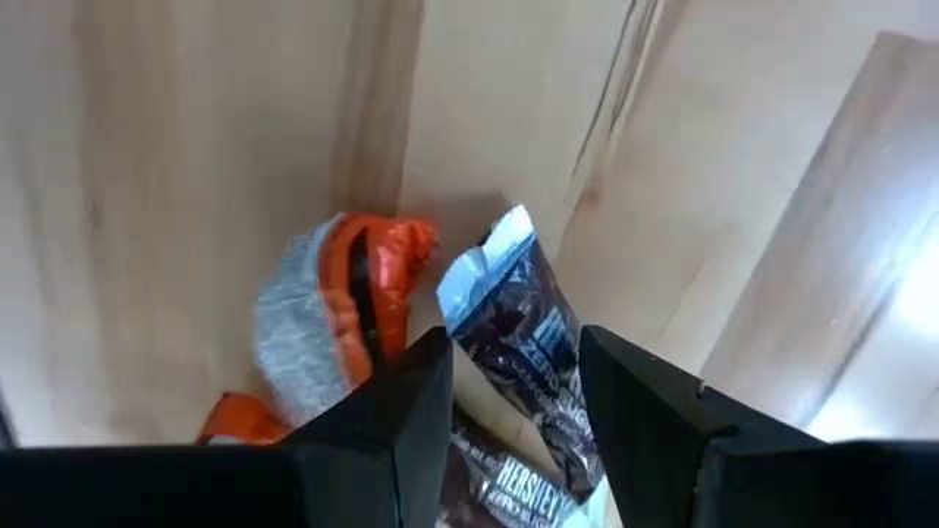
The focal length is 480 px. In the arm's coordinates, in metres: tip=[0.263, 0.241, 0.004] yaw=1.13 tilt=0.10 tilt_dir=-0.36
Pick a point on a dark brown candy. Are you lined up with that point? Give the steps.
Dark brown candy: pixel (515, 326)
Going straight down, the gripper lands at: (526, 346)
Gap right in the image ≈ -0.003 m
Gap up in the image ≈ 0.009 m
Image right, in the arm's axes = (cos(yaw), sin(yaw)) = (cos(1.13), sin(1.13)) = (0.427, 0.904)
Image up, in the arm's axes = (-sin(yaw), cos(yaw)) = (-0.904, 0.427)
Move = gap right · image right + gap up · image up = -0.003 · (0.427, 0.904) + 0.009 · (-0.904, 0.427) = (-0.009, 0.001) m
Goal = tip + move = (0.263, 0.241) + (-0.009, 0.001) = (0.254, 0.242) m
Length of the move = √((-0.009)² + 0.001²) = 0.009 m
Lined up (within 0.02 m)? 0.009 < 0.02, so yes
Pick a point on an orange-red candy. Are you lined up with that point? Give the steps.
Orange-red candy: pixel (341, 299)
Going straight down, the gripper lands at: (526, 346)
Gap right in the image ≈ -0.037 m
Gap up in the image ≈ 0.018 m
Image right, in the arm's axes = (cos(yaw), sin(yaw)) = (cos(1.13), sin(1.13)) = (0.427, 0.904)
Image up, in the arm's axes = (-sin(yaw), cos(yaw)) = (-0.904, 0.427)
Move = gap right · image right + gap up · image up = -0.037 · (0.427, 0.904) + 0.018 · (-0.904, 0.427) = (-0.032, -0.026) m
Goal = tip + move = (0.263, 0.241) + (-0.032, -0.026) = (0.231, 0.215) m
Length of the move = √((-0.032)² + (-0.026)²) = 0.041 m
Lined up (within 0.02 m)? 0.041 ≥ 0.02, so no
